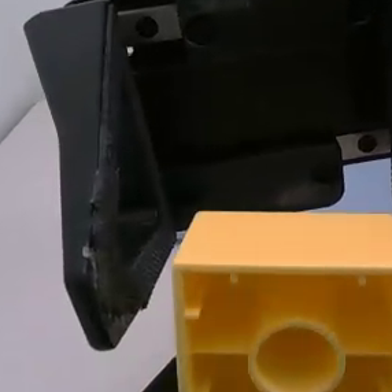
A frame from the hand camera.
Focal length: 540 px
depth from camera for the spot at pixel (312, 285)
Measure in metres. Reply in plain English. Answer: The depth is 0.069 m.
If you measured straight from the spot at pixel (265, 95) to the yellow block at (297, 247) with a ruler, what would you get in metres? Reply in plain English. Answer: About 0.081 m.
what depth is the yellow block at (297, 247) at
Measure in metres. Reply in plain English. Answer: Approximately 0.071 m.
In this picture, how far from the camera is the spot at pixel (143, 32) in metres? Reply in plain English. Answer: Somewhere near 0.144 m.
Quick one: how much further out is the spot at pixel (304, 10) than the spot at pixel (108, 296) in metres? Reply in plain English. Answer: Around 0.044 m deeper.
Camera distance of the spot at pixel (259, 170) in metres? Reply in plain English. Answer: Depth: 0.150 m.
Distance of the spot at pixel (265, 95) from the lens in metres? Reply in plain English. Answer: 0.144 m, roughly.
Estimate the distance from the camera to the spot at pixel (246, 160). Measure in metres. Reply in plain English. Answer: I'd say 0.149 m.
